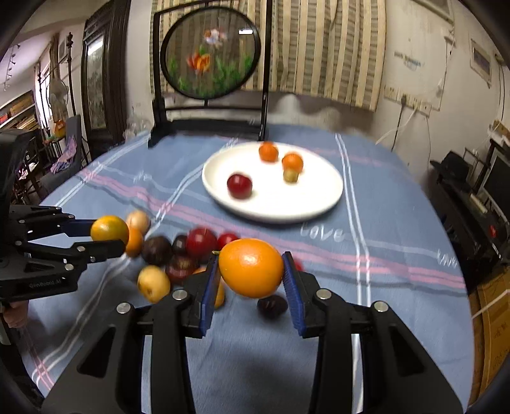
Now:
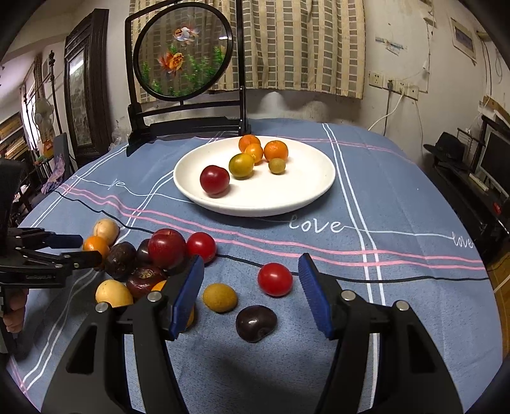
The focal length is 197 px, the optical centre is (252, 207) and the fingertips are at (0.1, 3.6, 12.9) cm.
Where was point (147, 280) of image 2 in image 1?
[184, 270]
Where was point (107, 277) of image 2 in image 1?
[147, 264]
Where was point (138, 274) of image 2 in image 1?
[176, 264]
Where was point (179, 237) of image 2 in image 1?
[212, 233]
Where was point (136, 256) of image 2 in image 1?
[172, 247]
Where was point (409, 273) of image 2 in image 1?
[392, 281]
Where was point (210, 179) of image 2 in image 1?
[236, 186]
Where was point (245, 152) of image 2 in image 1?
[264, 160]
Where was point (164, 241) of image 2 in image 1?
[201, 236]
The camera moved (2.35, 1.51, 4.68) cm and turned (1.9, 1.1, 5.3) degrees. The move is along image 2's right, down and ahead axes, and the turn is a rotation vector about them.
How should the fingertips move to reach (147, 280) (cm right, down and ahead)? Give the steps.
Same point in image 1: (184, 270)
Lens distortion: too large to triangulate
Depth ≈ 15.1 cm
Right of the camera ≈ -9.5 cm
Down from the camera ≈ 6.6 cm
Offset = (right, down, depth) − fingertips = (-9.5, 6.6, 15.1) − (0.1, 3.6, 12.9) = (-9.6, 3.0, 2.2) cm
If I closed now, would that point be between the fingertips? no
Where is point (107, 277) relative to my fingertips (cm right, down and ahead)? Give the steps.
Same point in image 1: (147, 264)
Lens distortion: too large to triangulate
Depth ≈ 16.9 cm
Right of the camera ≈ -16.6 cm
Down from the camera ≈ 8.0 cm
Offset = (right, down, depth) − fingertips = (-16.6, 8.0, 16.9) − (0.1, 3.6, 12.9) = (-16.7, 4.4, 4.0) cm
If I closed now, would that point be between the fingertips? no
